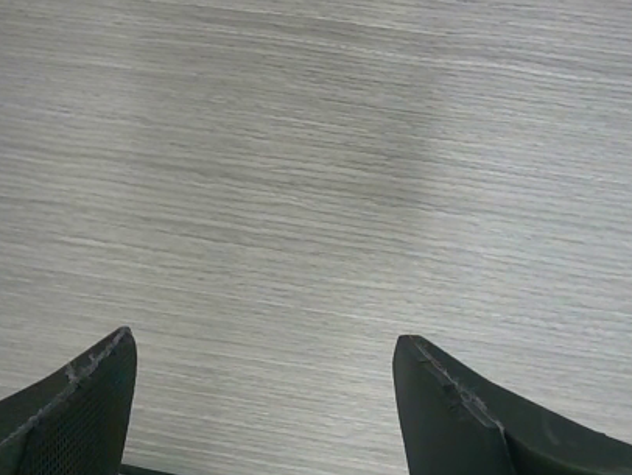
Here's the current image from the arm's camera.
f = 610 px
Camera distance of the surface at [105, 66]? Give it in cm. Approximately 27.2 centimeters
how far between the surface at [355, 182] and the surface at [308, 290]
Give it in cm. Approximately 5.4 centimeters
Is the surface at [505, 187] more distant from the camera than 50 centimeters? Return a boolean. False
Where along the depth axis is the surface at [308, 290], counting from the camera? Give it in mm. Approximately 286 millimeters
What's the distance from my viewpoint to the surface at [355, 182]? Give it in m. Approximately 0.275 meters
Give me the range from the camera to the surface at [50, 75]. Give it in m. Approximately 0.274 meters
